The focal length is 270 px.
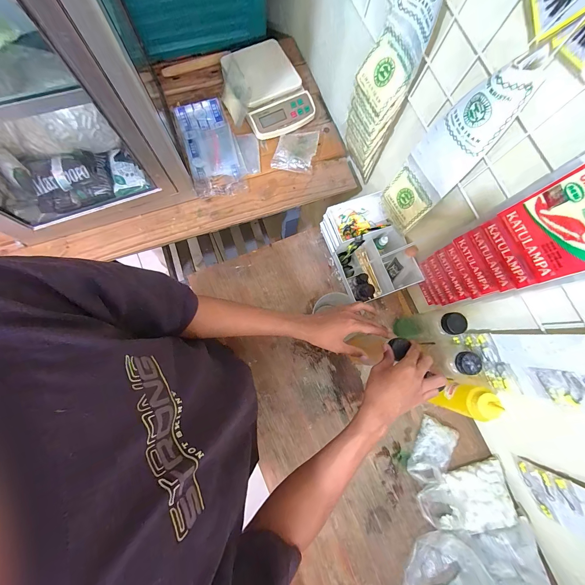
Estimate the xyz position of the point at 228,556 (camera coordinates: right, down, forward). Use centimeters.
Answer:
(-6.3, 26.1, 26.4)

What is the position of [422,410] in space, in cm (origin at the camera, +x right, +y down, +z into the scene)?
(30.4, 27.7, 62.5)

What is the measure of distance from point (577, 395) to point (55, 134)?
898 millimetres

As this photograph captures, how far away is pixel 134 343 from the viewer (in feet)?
0.827

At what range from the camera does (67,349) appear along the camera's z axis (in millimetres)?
202

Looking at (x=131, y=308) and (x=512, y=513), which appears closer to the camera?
(x=131, y=308)

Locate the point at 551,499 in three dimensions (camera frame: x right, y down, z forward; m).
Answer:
(0.457, 0.364, 0.470)

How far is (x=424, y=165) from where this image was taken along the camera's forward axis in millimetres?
437

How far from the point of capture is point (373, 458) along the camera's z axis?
60.2 centimetres

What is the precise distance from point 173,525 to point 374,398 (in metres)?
0.288

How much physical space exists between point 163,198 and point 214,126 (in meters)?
0.224

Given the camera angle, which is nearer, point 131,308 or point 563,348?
point 131,308

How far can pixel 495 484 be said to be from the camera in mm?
565

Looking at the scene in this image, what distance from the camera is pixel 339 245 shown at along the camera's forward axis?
0.605 metres

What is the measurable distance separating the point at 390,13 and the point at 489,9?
143mm

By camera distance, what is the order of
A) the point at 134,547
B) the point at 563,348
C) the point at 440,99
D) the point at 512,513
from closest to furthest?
the point at 134,547, the point at 563,348, the point at 440,99, the point at 512,513

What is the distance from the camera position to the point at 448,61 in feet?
1.197

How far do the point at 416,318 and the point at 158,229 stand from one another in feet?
1.945

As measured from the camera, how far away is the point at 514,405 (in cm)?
86.1

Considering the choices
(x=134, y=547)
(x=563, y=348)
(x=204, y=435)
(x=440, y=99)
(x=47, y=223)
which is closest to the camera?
(x=134, y=547)

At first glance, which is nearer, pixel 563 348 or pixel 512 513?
pixel 563 348

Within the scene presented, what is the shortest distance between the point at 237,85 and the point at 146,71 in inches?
9.25

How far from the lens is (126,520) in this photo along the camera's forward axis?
0.175 meters
